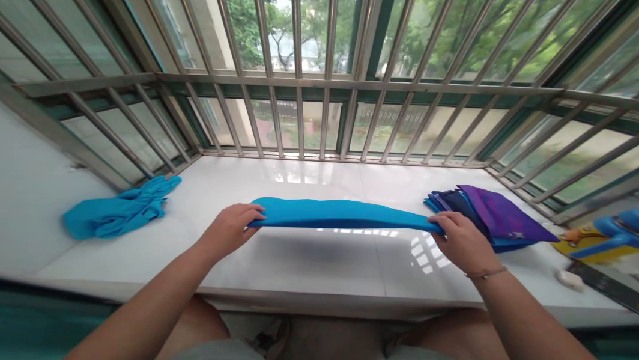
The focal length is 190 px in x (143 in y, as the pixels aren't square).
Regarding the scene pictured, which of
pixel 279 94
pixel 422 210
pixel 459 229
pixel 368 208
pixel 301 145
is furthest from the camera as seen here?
pixel 422 210

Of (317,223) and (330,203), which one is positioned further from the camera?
(330,203)

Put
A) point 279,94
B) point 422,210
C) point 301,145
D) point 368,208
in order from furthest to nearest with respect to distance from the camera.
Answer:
point 422,210 → point 301,145 → point 279,94 → point 368,208

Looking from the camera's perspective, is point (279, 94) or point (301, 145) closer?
point (279, 94)

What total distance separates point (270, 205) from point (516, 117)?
1075mm

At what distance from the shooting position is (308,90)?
0.70 meters

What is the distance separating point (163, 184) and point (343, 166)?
77.0cm

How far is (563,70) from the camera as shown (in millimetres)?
625

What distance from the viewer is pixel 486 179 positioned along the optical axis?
2.860 ft

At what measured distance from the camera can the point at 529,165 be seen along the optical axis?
778 millimetres

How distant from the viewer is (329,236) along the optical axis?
55.3 cm

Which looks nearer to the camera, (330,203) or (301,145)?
(330,203)

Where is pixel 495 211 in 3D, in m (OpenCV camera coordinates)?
(0.512, 0.119, 0.537)

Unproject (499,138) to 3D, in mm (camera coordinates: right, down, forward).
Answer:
(813, -249, 831)

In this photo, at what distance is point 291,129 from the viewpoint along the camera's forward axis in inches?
218.75

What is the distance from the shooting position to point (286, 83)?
62.9cm

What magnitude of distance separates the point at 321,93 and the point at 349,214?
1.973ft

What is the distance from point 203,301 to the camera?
0.52m

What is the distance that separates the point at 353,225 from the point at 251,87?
0.71 metres

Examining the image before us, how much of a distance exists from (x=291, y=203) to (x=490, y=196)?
0.62m

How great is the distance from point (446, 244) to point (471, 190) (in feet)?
1.12

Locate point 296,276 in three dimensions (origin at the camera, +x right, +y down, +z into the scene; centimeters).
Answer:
(-5.5, 31.4, 46.1)

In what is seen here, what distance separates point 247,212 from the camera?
0.39 meters
